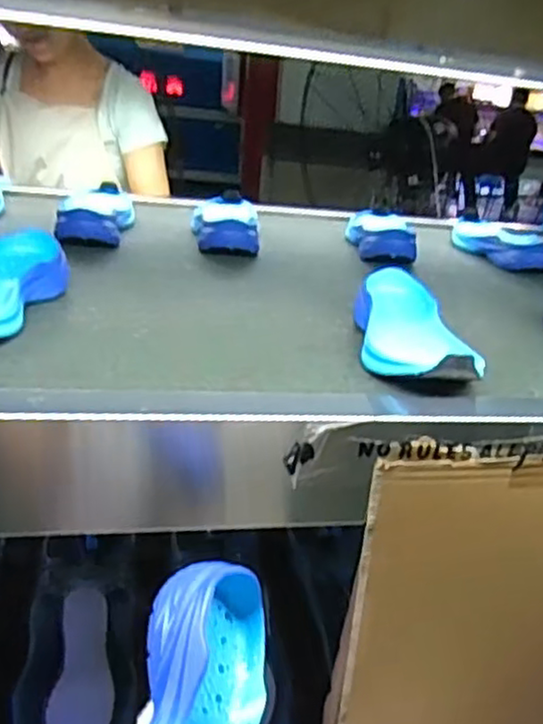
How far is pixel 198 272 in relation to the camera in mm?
845

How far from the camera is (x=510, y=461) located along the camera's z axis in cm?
53.2

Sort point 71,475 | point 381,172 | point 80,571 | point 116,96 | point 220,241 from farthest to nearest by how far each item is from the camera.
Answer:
point 381,172 > point 116,96 > point 80,571 > point 220,241 > point 71,475

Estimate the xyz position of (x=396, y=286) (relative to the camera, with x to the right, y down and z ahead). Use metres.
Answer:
(0.125, -0.072, 0.715)

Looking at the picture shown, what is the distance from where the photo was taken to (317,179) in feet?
7.840

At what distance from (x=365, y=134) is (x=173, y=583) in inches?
72.90

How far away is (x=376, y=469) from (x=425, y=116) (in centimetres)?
171.3

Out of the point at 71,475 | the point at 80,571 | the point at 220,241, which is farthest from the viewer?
the point at 80,571

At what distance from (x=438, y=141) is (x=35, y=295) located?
1.674 metres

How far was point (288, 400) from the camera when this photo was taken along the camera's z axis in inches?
20.76

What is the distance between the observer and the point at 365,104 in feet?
6.582

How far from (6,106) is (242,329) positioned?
1.136 meters

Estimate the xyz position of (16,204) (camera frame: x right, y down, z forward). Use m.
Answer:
(-0.375, -0.221, 1.110)

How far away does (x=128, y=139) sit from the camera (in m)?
1.543

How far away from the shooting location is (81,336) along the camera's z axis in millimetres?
622

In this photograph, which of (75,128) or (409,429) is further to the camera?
(75,128)

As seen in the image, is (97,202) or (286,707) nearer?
(286,707)

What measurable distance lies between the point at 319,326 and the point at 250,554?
0.520 m

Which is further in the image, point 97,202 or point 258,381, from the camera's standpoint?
point 97,202

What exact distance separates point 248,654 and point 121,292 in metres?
0.448

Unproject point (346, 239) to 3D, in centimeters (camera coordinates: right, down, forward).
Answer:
(11.3, -17.3, 107.5)

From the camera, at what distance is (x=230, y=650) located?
1.332ft

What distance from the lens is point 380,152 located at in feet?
6.797
